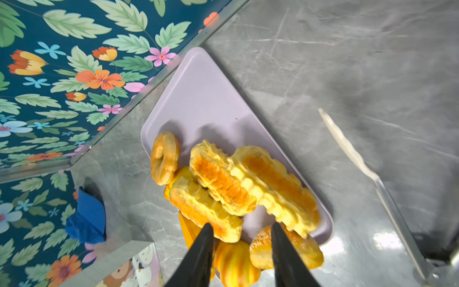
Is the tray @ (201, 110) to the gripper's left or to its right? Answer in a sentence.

In this image, the tray @ (201, 110) sits on the gripper's left.

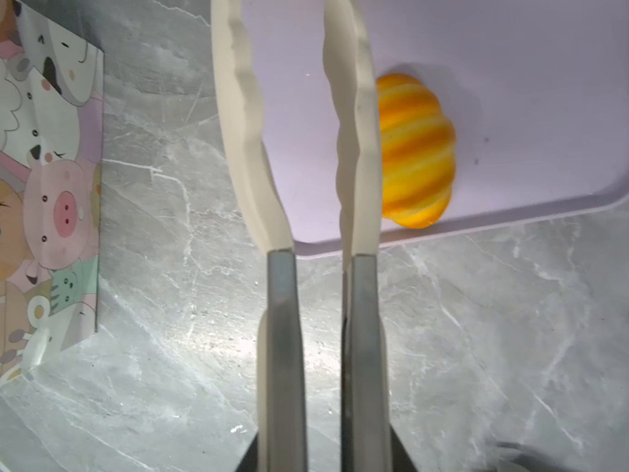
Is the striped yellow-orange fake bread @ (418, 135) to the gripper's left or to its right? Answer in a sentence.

In this image, the striped yellow-orange fake bread @ (418, 135) sits on the gripper's right.

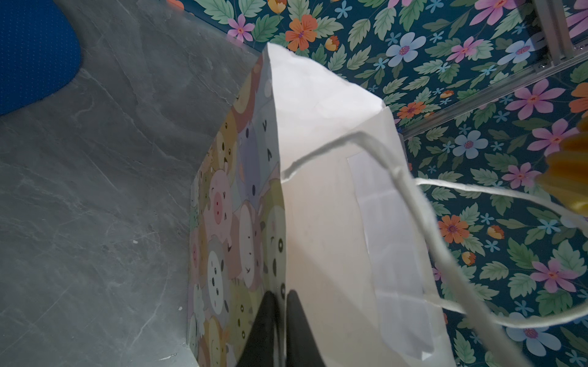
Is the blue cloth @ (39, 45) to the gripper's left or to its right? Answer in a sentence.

In this image, the blue cloth @ (39, 45) sits on the gripper's left.

